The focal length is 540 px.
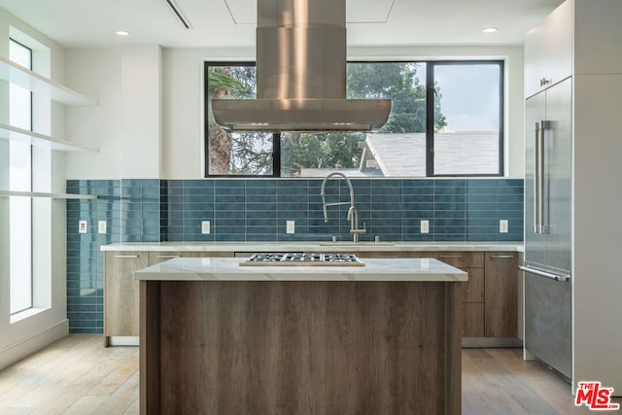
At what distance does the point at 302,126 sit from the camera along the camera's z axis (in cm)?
313

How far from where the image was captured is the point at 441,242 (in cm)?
498

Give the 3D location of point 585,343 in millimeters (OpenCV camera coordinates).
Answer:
(1754, 869, 3426)

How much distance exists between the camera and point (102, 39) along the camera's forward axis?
15.8ft

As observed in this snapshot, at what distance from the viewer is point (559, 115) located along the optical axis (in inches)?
143

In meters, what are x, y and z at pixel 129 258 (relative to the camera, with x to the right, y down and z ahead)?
(-1.54, 0.43, 4.57)

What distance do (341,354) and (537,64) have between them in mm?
2653

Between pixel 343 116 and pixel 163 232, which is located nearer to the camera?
pixel 343 116

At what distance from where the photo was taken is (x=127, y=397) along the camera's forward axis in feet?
11.2

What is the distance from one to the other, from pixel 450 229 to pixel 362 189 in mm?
907

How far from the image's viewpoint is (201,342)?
2818 millimetres

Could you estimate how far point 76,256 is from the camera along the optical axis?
506 cm

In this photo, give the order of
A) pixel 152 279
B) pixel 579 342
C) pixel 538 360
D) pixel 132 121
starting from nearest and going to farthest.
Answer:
pixel 152 279 → pixel 579 342 → pixel 538 360 → pixel 132 121

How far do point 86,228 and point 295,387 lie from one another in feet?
10.2

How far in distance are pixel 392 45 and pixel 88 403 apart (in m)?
3.85

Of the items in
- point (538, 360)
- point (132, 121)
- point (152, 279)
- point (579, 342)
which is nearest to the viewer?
point (152, 279)

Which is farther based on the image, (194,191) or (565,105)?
(194,191)

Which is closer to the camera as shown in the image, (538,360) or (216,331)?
(216,331)

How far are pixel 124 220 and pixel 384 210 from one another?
2415 mm

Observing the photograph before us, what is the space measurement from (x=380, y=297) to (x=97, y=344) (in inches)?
119

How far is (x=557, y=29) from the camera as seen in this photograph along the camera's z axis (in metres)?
3.65

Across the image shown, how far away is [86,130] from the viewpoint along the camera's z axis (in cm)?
510

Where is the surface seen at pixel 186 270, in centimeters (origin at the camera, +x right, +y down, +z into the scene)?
(-62, 31, 265)
